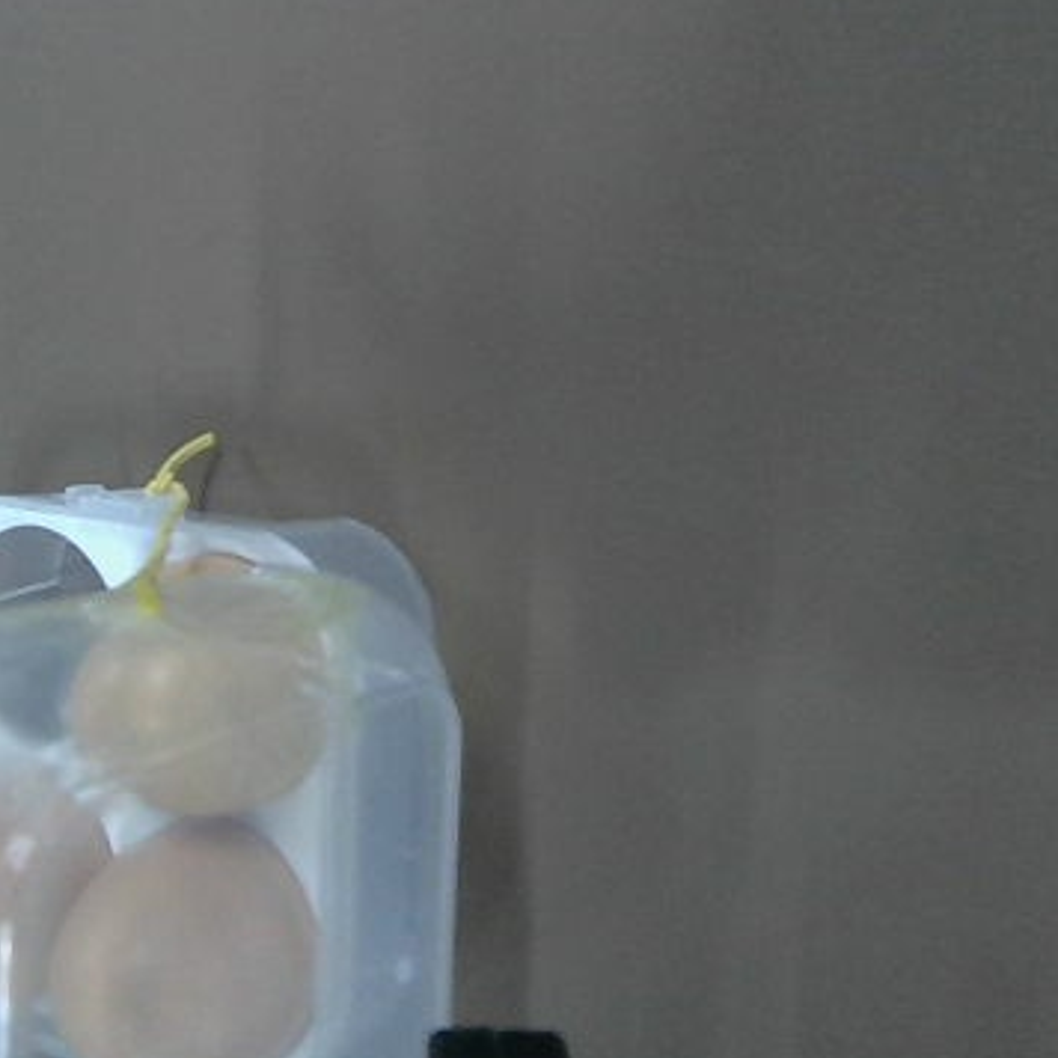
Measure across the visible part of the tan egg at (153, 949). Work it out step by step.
Actual size: about 4.3 cm
Opposite edges: (57, 949), (316, 949)
Size in pixels = 316 - 57 = 259 px
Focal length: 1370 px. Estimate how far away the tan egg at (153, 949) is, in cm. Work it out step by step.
Depth = focal length * actual size / size in pixels = 1370 * 4.3 / 259 = 22.7 cm
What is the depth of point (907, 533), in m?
0.21
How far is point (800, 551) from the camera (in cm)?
22.2
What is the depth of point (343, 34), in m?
0.27
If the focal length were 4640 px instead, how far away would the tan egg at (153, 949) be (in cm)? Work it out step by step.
Depth = focal length * actual size / size in pixels = 4640 * 4.3 / 259 = 77.0 cm
